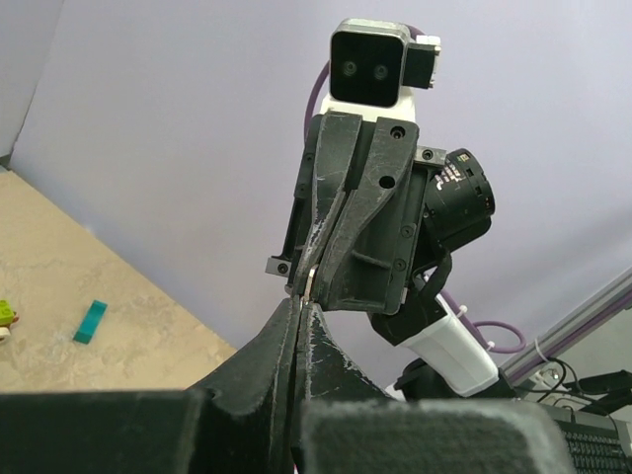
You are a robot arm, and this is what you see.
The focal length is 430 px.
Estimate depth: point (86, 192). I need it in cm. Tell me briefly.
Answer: Maybe 89.9 cm.
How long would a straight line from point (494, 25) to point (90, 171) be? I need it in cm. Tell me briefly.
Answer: approx 79.6 cm
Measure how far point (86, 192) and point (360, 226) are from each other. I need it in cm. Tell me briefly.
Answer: Roughly 88.2 cm in a straight line.
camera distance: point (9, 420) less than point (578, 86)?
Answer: yes
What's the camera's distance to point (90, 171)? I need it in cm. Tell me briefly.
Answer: 88.1 cm from the camera.
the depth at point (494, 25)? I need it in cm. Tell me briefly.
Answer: About 62.2 cm from the camera.
